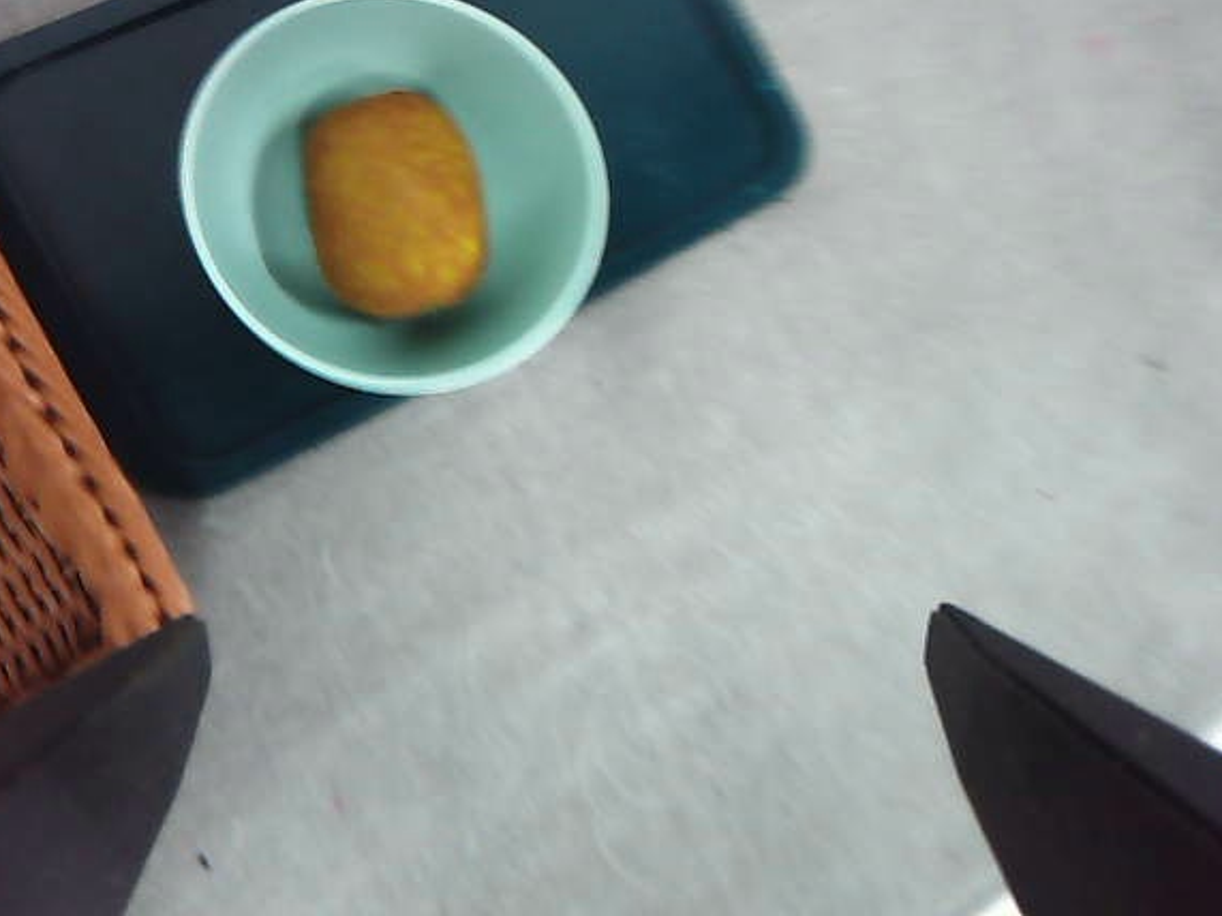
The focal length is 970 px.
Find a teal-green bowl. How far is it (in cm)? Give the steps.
Pixel: (563, 178)
Opposite edges: (240, 35), (546, 341)
Apparent size = sqrt((546 - 240)^2 + (341 - 35)^2) = 433 px
Real size ≈ 12.7 cm
Distance = focal length * real size / apparent size = 970 * 12.7 / 433 = 28.5 cm
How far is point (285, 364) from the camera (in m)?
0.329
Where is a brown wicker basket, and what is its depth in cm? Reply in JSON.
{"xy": [1, 467], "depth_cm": 29.9}
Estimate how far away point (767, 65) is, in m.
0.374
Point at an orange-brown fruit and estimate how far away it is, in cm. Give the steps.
Pixel: (396, 204)
Opposite edges: (374, 94), (415, 315)
Apparent size = sqrt((415 - 374)^2 + (315 - 94)^2) = 225 px
Real size ≈ 7.2 cm
Distance = focal length * real size / apparent size = 970 * 7.2 / 225 = 31.0 cm
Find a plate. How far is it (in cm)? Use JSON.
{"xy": [707, 82], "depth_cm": 37.3}
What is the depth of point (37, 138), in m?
0.323
